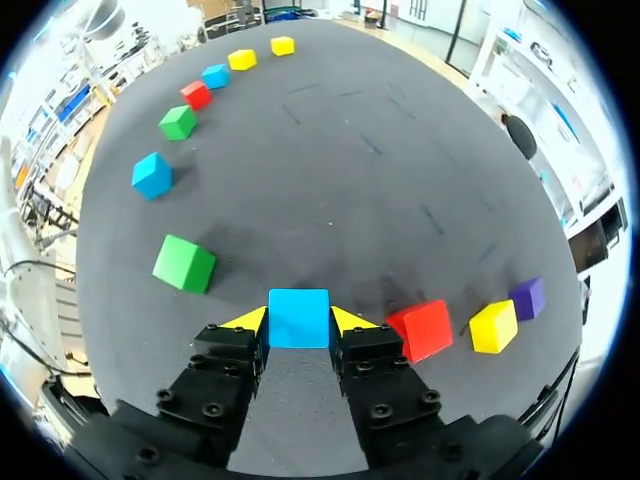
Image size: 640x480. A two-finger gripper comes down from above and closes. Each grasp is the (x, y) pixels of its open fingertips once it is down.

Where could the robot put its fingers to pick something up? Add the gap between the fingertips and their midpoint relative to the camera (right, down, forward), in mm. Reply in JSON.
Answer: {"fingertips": [[136, 219], [169, 148]], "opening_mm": 87, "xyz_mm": [-155, -54, 167]}

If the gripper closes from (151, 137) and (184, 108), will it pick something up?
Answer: No

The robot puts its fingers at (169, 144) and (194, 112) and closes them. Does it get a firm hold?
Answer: Yes

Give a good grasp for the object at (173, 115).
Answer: [[162, 150], [197, 108]]

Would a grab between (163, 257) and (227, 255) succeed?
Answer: Yes

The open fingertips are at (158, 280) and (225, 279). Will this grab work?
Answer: Yes

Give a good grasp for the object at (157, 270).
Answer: [[179, 301], [194, 233]]

